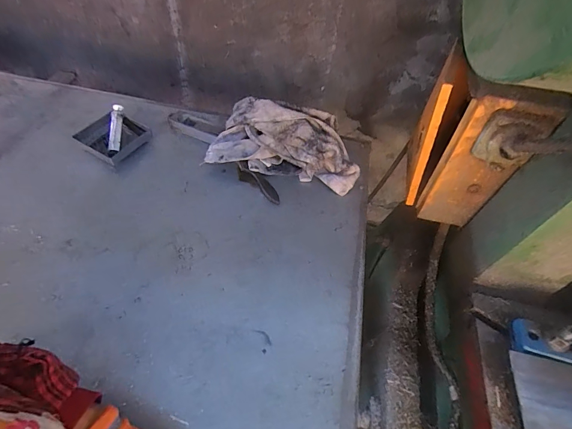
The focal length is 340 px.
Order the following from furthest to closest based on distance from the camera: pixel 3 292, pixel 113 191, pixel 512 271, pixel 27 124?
pixel 27 124 > pixel 113 191 > pixel 512 271 > pixel 3 292

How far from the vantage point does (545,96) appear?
0.471 m

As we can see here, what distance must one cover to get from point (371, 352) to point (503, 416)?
1.292 feet

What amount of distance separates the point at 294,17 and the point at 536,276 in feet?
3.585

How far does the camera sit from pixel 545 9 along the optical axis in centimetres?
31.4

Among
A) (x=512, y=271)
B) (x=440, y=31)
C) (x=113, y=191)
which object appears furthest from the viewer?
(x=440, y=31)

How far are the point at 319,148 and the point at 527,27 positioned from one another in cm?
35.4

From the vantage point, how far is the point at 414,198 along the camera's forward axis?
0.672 meters

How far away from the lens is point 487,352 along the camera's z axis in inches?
19.88

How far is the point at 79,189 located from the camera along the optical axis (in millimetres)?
621

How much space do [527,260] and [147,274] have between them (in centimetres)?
59.4

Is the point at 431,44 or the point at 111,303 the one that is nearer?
the point at 111,303

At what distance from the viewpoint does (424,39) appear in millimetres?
1105

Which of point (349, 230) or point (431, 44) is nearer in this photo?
point (349, 230)

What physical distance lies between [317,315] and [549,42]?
40.5 cm

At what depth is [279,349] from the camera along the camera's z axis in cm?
46.4

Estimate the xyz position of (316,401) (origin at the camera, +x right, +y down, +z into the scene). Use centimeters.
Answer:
(3.9, 23.9, 43.0)

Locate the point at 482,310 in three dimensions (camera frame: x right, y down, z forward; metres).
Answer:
(0.322, 0.157, 0.550)

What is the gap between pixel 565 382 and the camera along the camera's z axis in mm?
445

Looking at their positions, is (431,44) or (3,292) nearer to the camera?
(3,292)

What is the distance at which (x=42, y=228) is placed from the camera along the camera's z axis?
1.838ft

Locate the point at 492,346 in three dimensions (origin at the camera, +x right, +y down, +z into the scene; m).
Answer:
(0.314, 0.201, 0.512)

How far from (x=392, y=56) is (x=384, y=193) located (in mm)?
644
